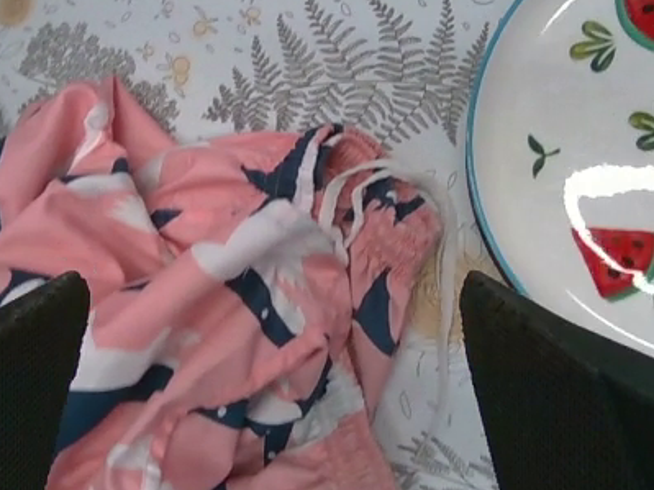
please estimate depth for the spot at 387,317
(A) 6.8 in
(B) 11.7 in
B
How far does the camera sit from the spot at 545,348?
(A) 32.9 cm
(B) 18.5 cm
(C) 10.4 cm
C
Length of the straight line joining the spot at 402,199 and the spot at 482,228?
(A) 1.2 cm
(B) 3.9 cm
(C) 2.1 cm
B
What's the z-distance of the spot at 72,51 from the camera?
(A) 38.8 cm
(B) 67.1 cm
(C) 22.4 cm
A
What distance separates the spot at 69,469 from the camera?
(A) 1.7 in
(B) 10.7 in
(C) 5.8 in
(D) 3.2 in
B
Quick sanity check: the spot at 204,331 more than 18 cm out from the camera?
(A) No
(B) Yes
B
